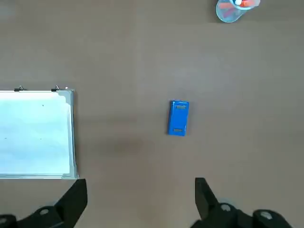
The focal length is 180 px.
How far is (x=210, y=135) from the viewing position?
0.608m

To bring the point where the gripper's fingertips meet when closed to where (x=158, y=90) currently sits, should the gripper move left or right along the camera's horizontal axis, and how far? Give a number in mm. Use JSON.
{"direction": "right", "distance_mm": 29}

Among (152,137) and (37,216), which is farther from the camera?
(152,137)

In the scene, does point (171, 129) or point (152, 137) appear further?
point (152, 137)

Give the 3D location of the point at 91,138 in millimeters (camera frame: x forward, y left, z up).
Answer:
(612, 205, -79)

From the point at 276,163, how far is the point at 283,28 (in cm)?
43.8

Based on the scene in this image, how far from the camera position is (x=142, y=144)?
0.613 meters

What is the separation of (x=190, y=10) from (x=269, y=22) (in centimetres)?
24.8

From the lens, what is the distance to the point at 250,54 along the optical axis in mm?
578

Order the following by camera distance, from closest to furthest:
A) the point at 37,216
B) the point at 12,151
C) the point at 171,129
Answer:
the point at 37,216
the point at 171,129
the point at 12,151

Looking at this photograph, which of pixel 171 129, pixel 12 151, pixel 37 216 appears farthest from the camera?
pixel 12 151

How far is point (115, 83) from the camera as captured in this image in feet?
1.935

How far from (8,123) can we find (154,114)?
0.477 metres

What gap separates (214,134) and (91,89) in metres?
0.430

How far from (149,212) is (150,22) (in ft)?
2.078

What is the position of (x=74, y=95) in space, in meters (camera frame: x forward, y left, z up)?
(0.595, 0.254, 0.064)

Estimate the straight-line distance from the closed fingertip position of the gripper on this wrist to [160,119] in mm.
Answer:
450

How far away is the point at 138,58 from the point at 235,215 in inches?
21.57

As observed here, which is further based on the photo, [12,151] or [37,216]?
[12,151]

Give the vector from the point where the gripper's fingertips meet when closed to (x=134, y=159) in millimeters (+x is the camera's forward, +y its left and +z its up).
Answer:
(464, 54, -95)

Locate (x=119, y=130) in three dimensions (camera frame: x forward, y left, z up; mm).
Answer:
(608, 109, -53)

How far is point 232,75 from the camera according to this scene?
0.585m

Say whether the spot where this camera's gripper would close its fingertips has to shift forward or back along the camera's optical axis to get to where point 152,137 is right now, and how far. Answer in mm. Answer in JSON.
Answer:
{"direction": "forward", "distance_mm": 454}

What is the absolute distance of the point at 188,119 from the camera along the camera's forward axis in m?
0.602

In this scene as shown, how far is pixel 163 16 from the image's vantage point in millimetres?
566

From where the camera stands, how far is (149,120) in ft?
1.981

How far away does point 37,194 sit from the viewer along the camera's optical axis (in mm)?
635
